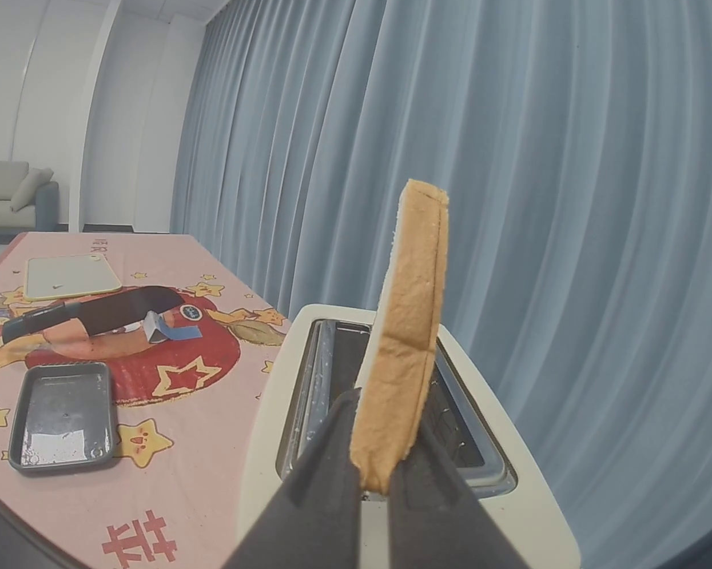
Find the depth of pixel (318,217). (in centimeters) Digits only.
119.5

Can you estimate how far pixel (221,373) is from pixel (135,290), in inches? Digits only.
7.0

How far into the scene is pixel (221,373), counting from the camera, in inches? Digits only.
14.6

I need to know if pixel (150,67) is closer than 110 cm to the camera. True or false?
False

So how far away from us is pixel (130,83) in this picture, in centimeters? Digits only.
246.3

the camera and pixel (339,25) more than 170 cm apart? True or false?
False

